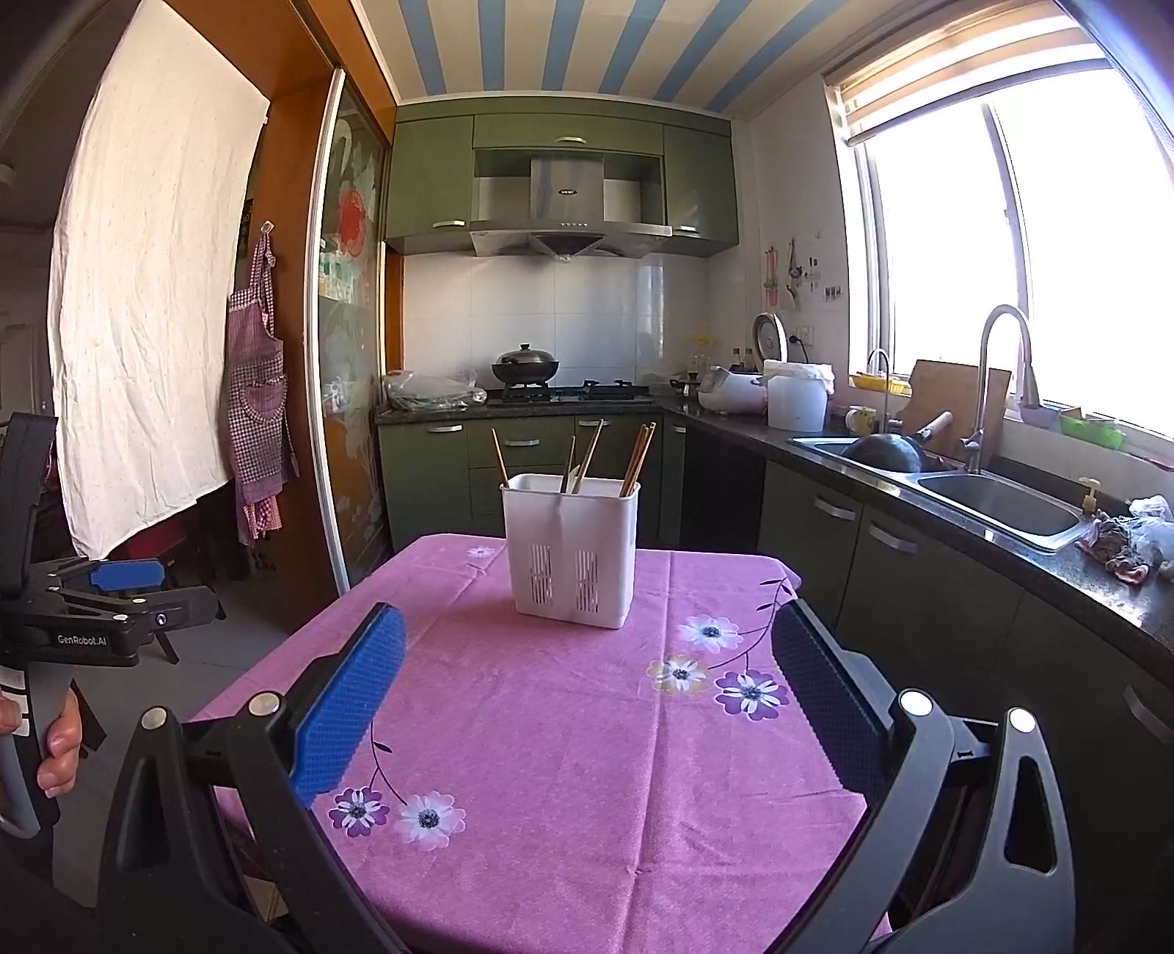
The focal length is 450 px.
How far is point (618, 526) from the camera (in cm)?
45.2
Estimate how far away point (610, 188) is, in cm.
216.2
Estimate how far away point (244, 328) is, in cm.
109.2
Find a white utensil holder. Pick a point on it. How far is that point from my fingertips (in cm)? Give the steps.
Where the fingertips would meet: pixel (586, 609), depth ~ 12.9 cm
White utensil holder: pixel (571, 551), depth ~ 47.6 cm
Ahead = object depth - fingertip depth = 47.6 - 12.9 = 34.7 cm
Right of the fingertips ~ -1.3 cm
Down from the fingertips ~ 3.4 cm
Straight-line distance = sqrt(ahead**2 + right**2 + down**2) = sqrt(34.7**2 + (-1.3)**2 + 3.4**2) = 34.9 cm
